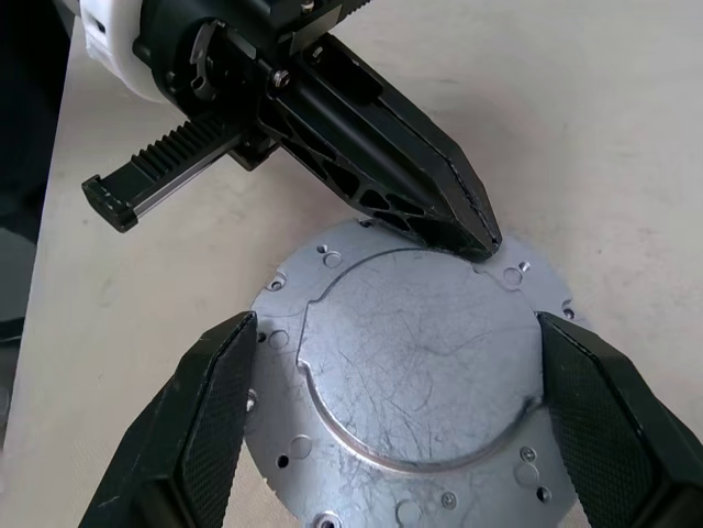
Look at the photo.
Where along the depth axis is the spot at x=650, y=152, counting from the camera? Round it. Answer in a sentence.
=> The photo places the spot at x=650, y=152 at a depth of 16 centimeters.
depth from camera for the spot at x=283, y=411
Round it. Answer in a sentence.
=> From the look of it, the spot at x=283, y=411 is 9 centimeters from the camera.
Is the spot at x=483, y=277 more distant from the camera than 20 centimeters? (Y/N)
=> N.
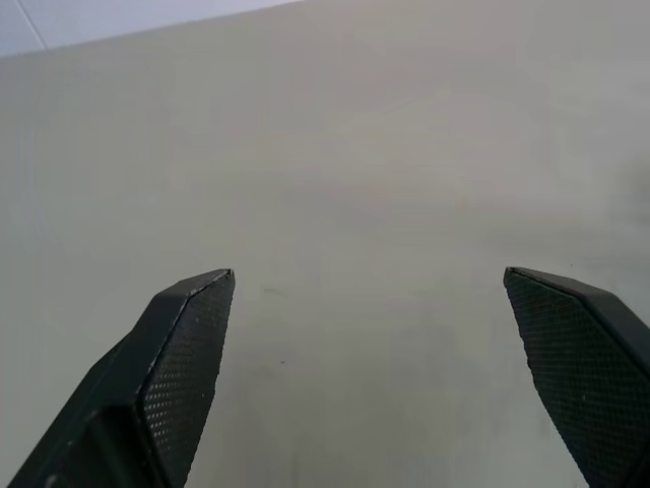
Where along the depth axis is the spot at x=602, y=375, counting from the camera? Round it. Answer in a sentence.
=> The photo places the spot at x=602, y=375 at a depth of 7 centimeters.
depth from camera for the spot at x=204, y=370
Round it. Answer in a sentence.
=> From the look of it, the spot at x=204, y=370 is 8 centimeters from the camera.
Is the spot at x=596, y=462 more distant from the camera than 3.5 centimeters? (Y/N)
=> Y.
